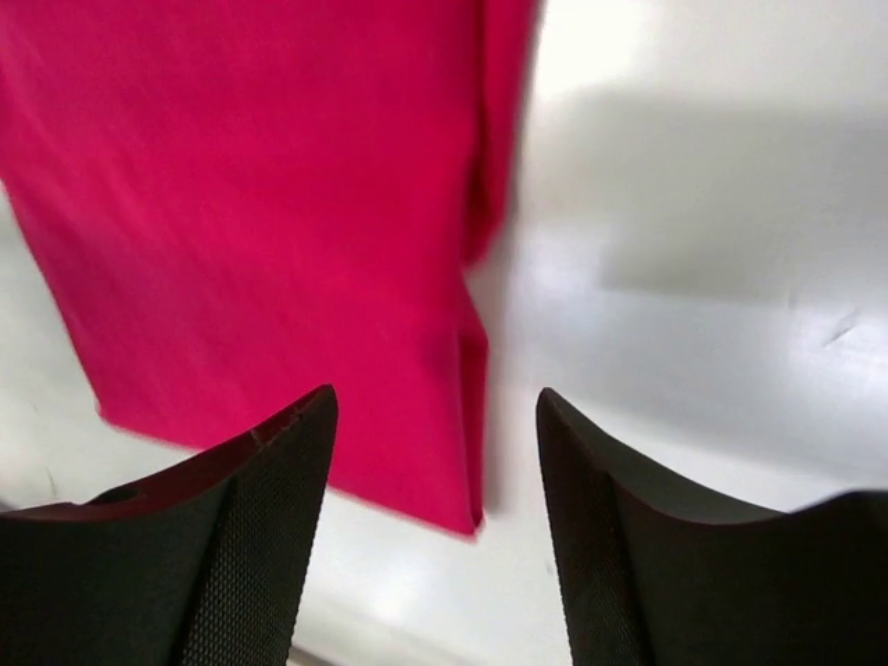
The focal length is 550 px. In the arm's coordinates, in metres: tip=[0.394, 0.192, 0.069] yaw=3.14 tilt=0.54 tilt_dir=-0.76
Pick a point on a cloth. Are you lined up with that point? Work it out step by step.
Cloth: at (257, 190)
Spot straight below the gripper: (500, 317)
Offset right in the picture: about -0.083 m
Offset up in the picture: about 0.040 m
Picture right, in the arm's axes = (cos(yaw), sin(yaw)) = (cos(3.14), sin(3.14)) = (-1.000, 0.002)
Picture up, in the arm's axes = (-sin(yaw), cos(yaw)) = (-0.002, -1.000)
Move = offset right * picture right + offset up * picture up = -0.083 * (-1.000, 0.002) + 0.040 * (-0.002, -1.000) = (0.083, -0.040) m
New position = tip + move = (0.394, 0.192) + (0.083, -0.040) = (0.477, 0.152) m
Length of the move = sqrt(0.083^2 + (-0.040)^2) = 0.092 m
Lined up (within 0.02 m)? 0.092 >= 0.02, so no
